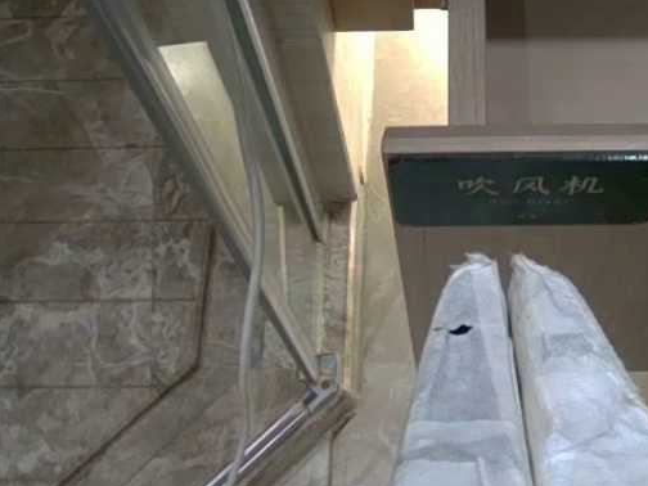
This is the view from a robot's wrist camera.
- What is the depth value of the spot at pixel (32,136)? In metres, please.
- Around 0.809 m.
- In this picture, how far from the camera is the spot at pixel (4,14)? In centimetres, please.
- Around 87.5 cm.
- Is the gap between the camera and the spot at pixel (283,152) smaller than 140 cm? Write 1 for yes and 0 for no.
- 1
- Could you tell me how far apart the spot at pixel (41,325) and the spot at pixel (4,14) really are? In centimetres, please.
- Around 33.4 cm.
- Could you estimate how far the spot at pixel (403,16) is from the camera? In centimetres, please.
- Around 58.1 cm.
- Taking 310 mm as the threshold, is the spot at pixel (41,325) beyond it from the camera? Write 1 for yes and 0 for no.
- 1
